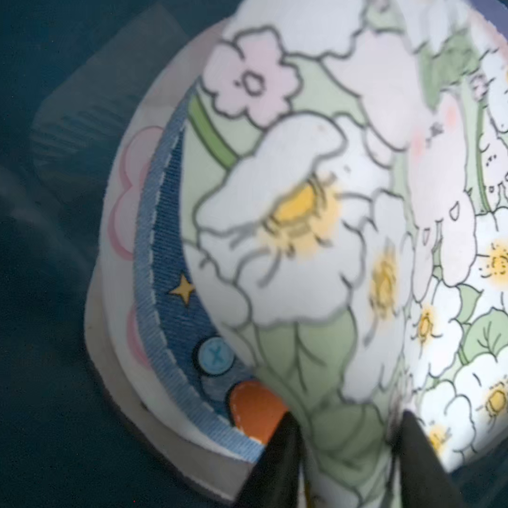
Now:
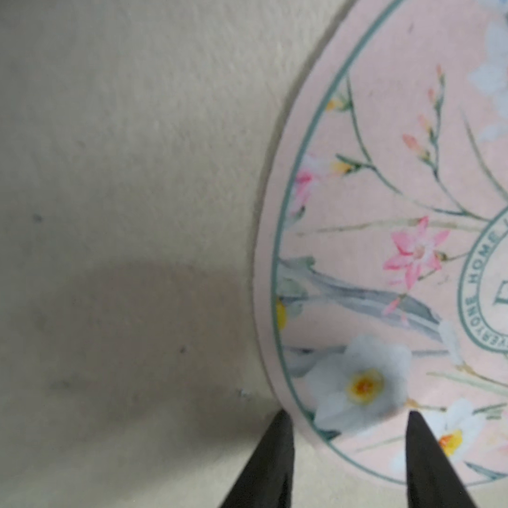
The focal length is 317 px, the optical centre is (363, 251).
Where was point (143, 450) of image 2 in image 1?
out of view
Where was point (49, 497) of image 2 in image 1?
out of view
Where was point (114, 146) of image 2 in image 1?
out of view
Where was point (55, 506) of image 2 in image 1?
out of view
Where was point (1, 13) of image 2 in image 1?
out of view
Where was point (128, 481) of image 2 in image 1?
out of view
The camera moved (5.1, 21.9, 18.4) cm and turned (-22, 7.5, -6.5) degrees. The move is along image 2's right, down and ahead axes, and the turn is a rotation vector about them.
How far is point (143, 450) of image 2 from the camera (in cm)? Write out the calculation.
In image 1: out of view, so can't triangulate
Estimated depth ≈ 8.6 cm
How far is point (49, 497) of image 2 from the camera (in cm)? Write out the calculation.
In image 1: out of view, so can't triangulate
Estimated depth ≈ 8.3 cm
